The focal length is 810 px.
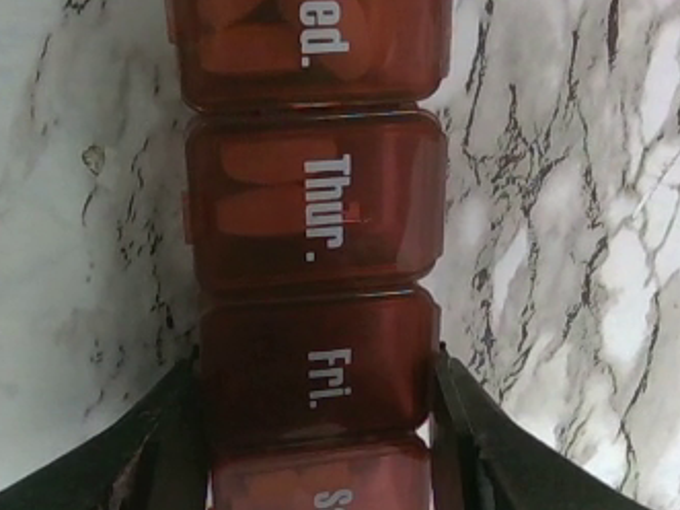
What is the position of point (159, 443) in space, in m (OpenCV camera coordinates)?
(-0.024, 0.025, 0.106)

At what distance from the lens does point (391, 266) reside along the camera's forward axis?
129 millimetres

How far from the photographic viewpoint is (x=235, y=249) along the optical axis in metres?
0.122

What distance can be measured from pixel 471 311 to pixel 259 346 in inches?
2.22

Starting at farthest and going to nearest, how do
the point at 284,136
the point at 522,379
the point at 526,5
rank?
the point at 522,379 → the point at 526,5 → the point at 284,136

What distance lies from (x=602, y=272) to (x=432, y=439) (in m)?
0.060

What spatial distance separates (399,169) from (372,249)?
0.52 inches

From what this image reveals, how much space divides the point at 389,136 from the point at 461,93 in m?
0.034

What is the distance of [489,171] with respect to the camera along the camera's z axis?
157mm

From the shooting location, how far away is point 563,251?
169mm

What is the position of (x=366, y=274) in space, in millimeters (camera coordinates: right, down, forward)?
(4, 3, 128)

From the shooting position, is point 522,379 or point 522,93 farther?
point 522,379

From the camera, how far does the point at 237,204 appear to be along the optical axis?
12.0 centimetres

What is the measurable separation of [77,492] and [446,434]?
0.177 ft

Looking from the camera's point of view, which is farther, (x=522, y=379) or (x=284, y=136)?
(x=522, y=379)

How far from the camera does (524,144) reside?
158 millimetres

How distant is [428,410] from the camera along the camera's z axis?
14.2cm

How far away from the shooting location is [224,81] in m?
0.113

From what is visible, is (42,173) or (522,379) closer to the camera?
(42,173)

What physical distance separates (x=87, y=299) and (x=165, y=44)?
4.6cm

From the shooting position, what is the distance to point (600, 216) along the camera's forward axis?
0.555 ft

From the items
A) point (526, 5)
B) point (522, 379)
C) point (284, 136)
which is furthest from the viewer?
point (522, 379)

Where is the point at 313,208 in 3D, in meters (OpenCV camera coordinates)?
(-0.004, -0.007, 0.122)
